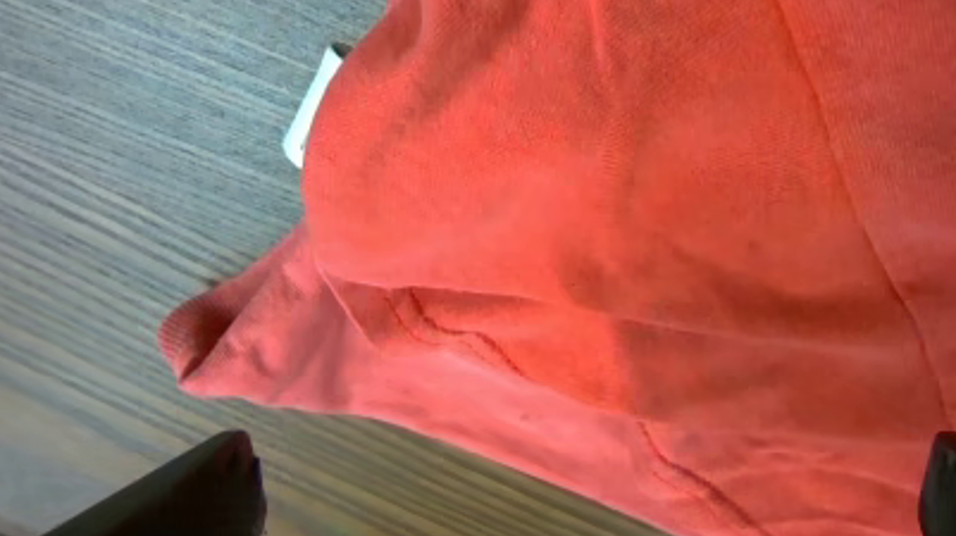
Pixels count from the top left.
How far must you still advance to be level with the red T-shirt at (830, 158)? Still 7.4 cm.
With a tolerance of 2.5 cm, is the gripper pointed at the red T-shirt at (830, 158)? No.
